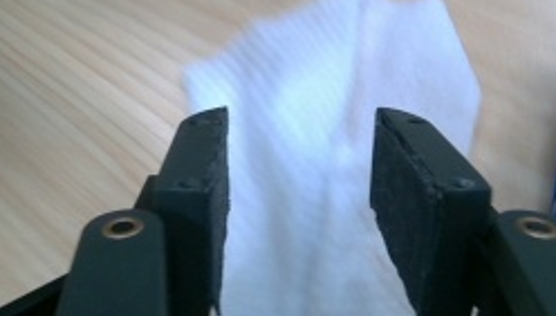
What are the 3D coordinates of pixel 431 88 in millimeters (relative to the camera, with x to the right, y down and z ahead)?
(52, -24, 167)

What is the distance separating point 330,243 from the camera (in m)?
0.143

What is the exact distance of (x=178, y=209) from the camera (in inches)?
2.86

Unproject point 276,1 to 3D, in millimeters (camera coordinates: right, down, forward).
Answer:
(-1, -61, 186)

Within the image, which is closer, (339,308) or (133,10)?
(339,308)

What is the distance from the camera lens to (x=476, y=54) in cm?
17.2

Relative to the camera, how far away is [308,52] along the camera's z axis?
17.4 centimetres

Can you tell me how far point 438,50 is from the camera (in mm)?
173

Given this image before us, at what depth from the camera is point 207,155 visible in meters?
0.083

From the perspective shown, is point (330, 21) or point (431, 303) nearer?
point (431, 303)

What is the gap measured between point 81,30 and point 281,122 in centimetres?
9.0

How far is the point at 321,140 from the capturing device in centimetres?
15.8

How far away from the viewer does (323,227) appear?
0.145m

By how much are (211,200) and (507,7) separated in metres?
0.155

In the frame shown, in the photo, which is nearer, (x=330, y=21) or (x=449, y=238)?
(x=449, y=238)

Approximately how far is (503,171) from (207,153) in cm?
10.7

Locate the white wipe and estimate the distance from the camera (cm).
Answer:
(348, 187), 14.9 cm

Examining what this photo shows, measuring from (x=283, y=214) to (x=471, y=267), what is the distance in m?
0.078
